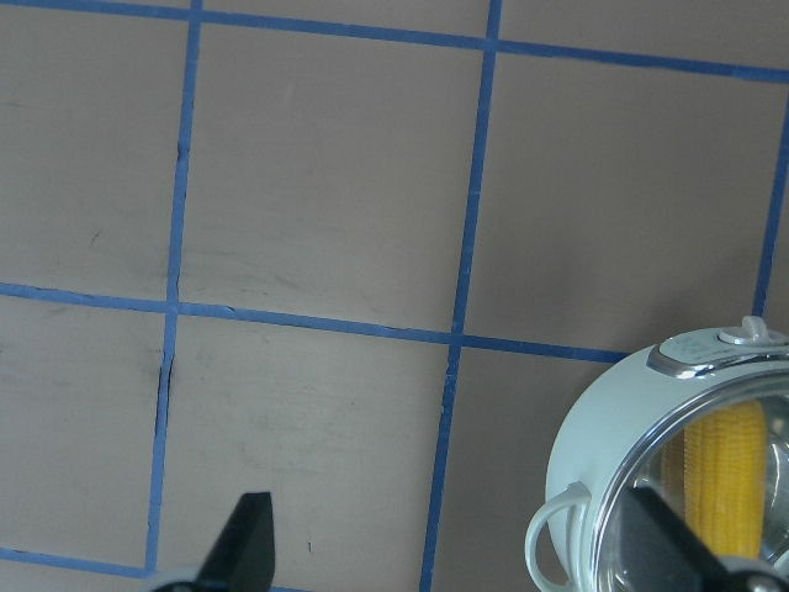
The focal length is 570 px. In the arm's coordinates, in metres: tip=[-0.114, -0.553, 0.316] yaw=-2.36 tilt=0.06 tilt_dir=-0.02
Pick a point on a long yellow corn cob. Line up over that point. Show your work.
Long yellow corn cob: at (727, 440)
Going straight down, the gripper lands at: (428, 343)
Offset right in the image ≈ 0.197 m
Offset up in the image ≈ -0.054 m
Image right, in the arm's axes = (cos(yaw), sin(yaw)) = (cos(-2.36), sin(-2.36)) = (-0.710, -0.704)
Image up, in the arm's axes = (-sin(yaw), cos(yaw)) = (0.704, -0.710)
Move = offset right × image right + offset up × image up = 0.197 × (-0.710, -0.704) + (-0.054) × (0.704, -0.710) = (-0.178, -0.100) m
Goal = tip + move = (-0.114, -0.553) + (-0.178, -0.100) = (-0.292, -0.653) m
Length of the move = √((-0.178)² + (-0.100)²) = 0.204 m
Lined up before the move (within 0.02 m)? 0.204 ≥ 0.02, so no
